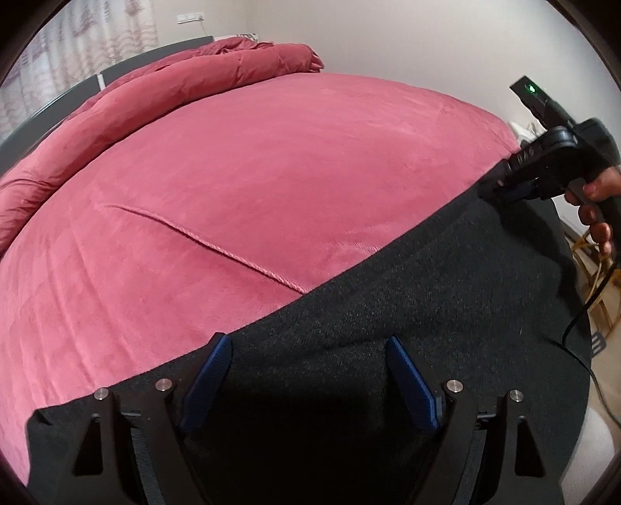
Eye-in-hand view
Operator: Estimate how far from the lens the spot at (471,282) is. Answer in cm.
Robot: roughly 13.0 cm
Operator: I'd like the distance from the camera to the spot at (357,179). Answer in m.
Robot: roughly 0.214 m
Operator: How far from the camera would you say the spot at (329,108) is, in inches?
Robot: roughly 14.6 in
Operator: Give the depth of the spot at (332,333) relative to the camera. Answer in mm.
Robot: roughly 116 mm
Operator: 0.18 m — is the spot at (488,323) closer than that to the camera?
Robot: yep
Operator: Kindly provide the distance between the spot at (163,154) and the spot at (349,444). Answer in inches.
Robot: roughly 16.5 in
